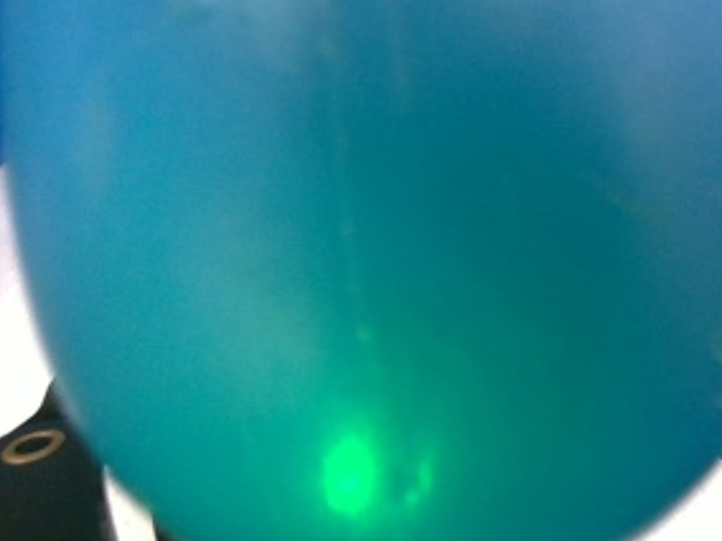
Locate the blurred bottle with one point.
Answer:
(415,250)

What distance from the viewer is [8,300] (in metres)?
0.268

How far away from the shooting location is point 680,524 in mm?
144

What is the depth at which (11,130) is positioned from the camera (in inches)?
13.42

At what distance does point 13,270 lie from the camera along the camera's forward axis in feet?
0.923

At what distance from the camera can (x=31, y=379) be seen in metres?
0.233

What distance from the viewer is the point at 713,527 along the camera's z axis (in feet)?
0.464
